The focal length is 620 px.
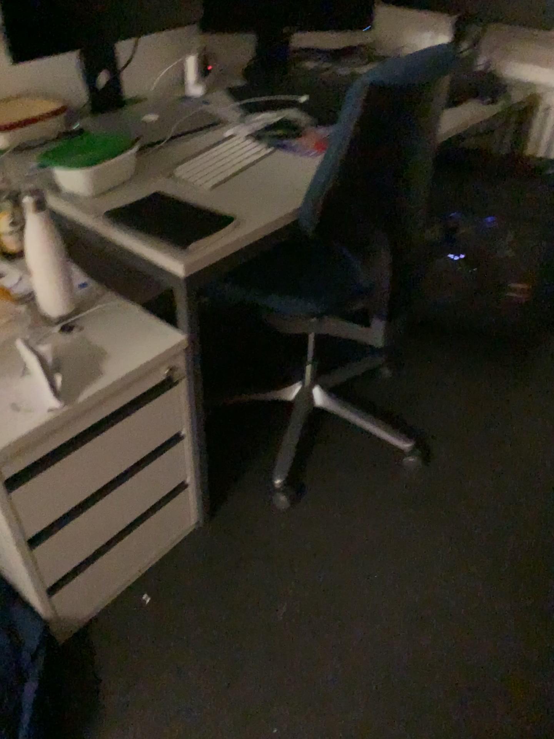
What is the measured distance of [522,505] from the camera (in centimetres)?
164

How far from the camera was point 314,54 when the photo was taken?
2.19 m

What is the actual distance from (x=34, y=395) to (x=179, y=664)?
672 mm

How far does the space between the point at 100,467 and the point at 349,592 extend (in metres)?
0.66

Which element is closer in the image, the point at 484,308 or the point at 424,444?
the point at 424,444

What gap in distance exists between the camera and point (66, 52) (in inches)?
61.6

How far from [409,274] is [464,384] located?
0.67 metres

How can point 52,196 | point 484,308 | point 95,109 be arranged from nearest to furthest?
point 52,196 < point 95,109 < point 484,308

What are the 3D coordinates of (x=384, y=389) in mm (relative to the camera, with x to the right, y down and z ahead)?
(345, 90, 1970)

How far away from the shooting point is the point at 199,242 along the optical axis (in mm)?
1122

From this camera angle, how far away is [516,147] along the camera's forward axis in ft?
6.95

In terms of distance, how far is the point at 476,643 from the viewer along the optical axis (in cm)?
135

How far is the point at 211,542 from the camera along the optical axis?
1530mm

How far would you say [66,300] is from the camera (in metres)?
1.15

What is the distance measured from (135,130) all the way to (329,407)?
3.06 ft

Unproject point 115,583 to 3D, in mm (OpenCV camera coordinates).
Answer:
(-362, 499, 1391)

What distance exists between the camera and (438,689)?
127 centimetres

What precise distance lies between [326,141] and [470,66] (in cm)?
84

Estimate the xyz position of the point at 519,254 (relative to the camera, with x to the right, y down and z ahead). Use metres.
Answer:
(0.84, -0.37, 2.13)

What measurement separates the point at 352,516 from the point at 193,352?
660 mm

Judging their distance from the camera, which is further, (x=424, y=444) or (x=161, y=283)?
(x=424, y=444)

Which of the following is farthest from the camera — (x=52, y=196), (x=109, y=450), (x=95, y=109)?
(x=95, y=109)
